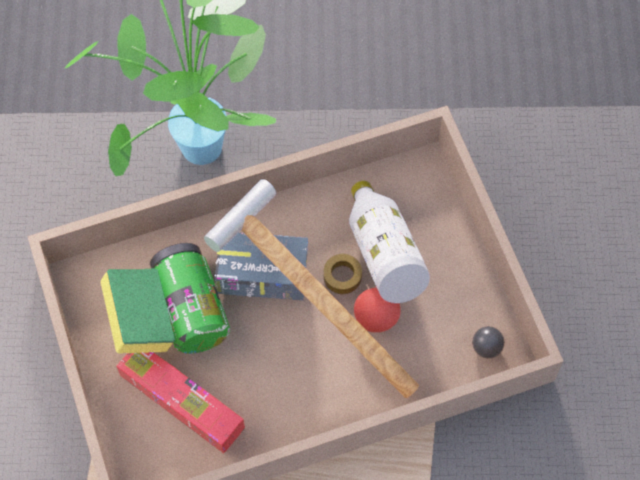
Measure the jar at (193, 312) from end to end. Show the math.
Real size ~ 14.7 cm
Opposite edges: (171, 245), (206, 350)
Size in the image = sqrt((206 - 171)**2 + (350 - 245)**2) = 111 px
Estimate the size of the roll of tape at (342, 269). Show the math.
Real size ~ 5.5 cm
Opposite edges: (342, 254), (342, 293)
Size in the image = 293 - 254 = 39 px
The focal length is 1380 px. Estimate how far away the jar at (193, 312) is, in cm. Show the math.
Distance from the camera = focal length * real size / size in the image = 1380 * 14.7 / 111 = 182.8 cm
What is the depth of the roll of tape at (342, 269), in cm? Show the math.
Distance from the camera = focal length * real size / size in the image = 1380 * 5.5 / 39 = 194.6 cm
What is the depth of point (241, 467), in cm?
170.2
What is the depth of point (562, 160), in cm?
197.1
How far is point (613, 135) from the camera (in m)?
1.99
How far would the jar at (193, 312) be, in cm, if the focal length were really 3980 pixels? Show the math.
Distance from the camera = focal length * real size / size in the image = 3980 * 14.7 / 111 = 527.1 cm
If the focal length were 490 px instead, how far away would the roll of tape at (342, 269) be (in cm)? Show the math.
Distance from the camera = focal length * real size / size in the image = 490 * 5.5 / 39 = 69.1 cm
